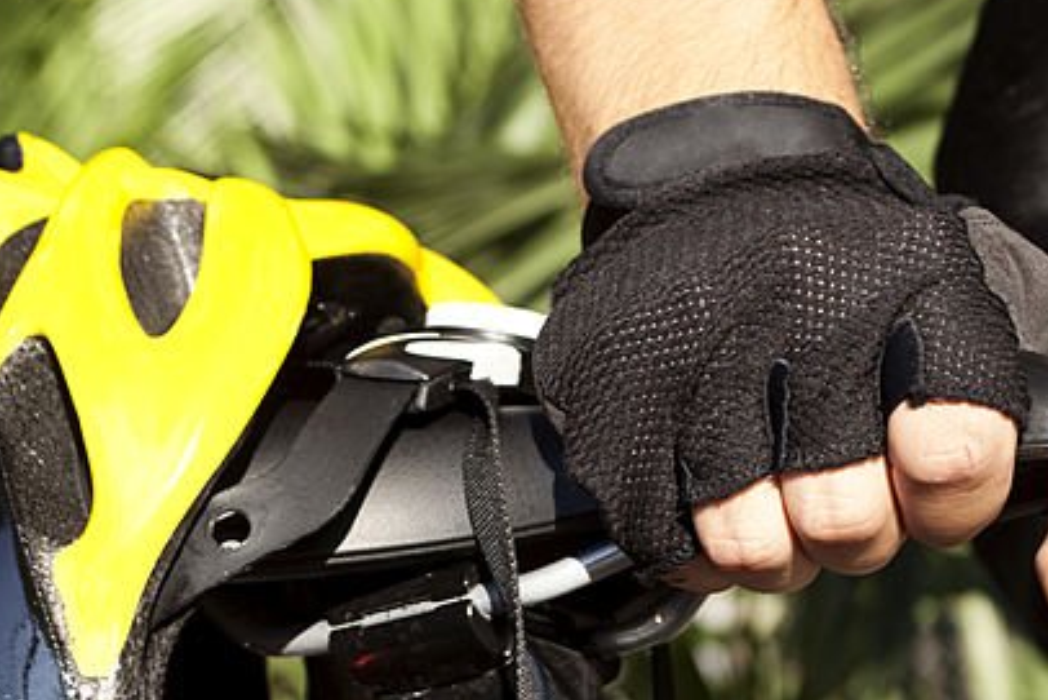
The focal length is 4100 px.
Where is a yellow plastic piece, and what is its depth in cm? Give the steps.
Pixel: (120, 362)
Opposite edges: (78, 665), (184, 171)
Apparent span = √((184 − 78)² + (665 − 171)²) = 505 px
True span ≈ 10.2 cm
Distance from the camera = focal length × true span / apparent span = 4100 × 10.2 / 505 = 82.8 cm
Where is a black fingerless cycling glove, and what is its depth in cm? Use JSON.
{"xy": [778, 311], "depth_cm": 76.2}
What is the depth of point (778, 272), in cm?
76.4
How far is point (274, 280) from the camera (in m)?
0.834
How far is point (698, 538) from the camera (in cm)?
78.1
